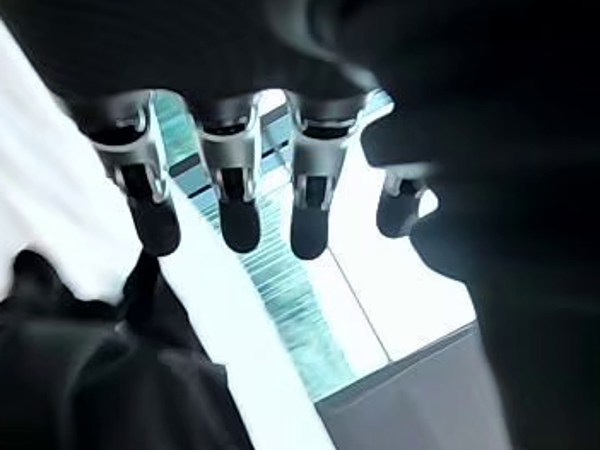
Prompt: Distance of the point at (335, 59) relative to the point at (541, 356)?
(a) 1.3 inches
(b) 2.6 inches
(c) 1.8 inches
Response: c

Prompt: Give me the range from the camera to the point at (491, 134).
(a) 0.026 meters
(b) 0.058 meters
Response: b

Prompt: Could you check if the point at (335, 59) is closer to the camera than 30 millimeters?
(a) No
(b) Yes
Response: a

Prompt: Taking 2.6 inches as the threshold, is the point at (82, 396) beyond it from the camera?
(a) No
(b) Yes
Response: b

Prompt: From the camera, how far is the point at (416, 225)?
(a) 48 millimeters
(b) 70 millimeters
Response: b

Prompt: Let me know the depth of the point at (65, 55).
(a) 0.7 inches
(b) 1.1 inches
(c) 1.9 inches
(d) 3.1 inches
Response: d

